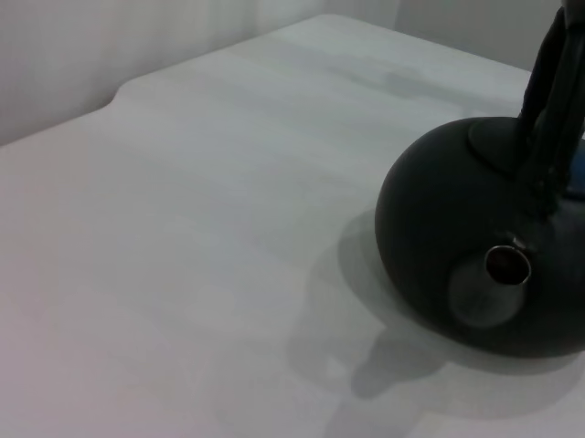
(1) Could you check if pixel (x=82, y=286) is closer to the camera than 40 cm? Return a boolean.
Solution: True
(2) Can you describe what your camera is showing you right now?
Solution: A dark, rounded teapot with a spout and a raised handle sits at the right side of a white surface, partly cut off by the edge of the view. The rest of the surface is mostly bare, with soft shadows on it, and a pale grey backdrop is behind it.
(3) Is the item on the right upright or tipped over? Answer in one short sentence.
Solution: It is standing upright.
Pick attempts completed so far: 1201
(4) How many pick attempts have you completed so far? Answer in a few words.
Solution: 1201 pick attempts
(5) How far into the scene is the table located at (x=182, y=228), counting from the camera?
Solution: 32.3 cm
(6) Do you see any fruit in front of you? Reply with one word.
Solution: No
